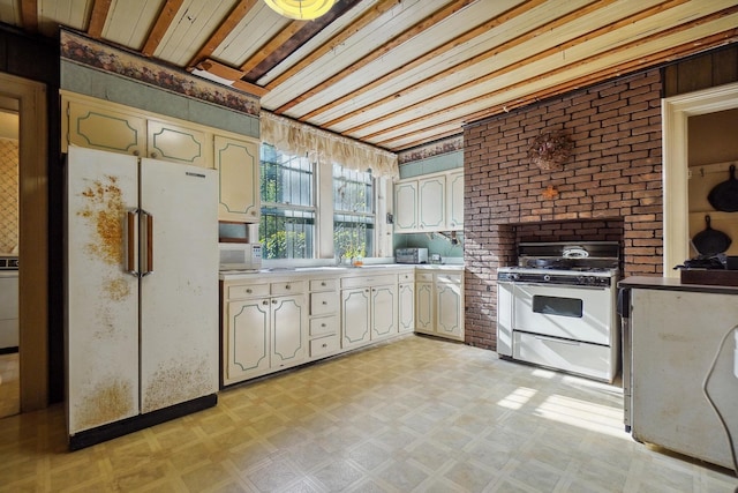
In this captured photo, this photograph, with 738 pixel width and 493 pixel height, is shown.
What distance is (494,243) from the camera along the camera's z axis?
382cm

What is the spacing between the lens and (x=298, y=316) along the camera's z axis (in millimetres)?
3211

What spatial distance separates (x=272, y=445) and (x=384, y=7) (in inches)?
105

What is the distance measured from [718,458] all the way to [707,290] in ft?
2.76

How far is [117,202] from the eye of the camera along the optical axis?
6.88ft

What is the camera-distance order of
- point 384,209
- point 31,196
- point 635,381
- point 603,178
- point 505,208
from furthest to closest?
point 384,209, point 505,208, point 603,178, point 31,196, point 635,381

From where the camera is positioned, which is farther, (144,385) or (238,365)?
(238,365)

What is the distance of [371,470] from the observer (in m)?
1.75

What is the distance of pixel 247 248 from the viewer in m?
3.44

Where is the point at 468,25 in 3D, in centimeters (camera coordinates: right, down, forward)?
(66, -147, 229)

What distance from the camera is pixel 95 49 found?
2.43 metres

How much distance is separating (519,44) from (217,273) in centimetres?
274

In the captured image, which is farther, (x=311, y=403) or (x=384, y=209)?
(x=384, y=209)

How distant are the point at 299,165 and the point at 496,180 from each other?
2294 millimetres

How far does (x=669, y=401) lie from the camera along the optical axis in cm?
189

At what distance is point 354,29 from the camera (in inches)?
89.4

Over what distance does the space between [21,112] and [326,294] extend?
8.78ft

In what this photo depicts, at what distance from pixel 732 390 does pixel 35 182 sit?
439cm

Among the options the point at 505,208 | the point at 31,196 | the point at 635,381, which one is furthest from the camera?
the point at 505,208

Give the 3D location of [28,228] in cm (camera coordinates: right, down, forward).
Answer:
(-239, -13, 241)

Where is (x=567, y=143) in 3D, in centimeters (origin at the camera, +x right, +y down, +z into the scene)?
(189, -98, 326)

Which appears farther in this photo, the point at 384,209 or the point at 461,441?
the point at 384,209

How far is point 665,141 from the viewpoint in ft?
9.12
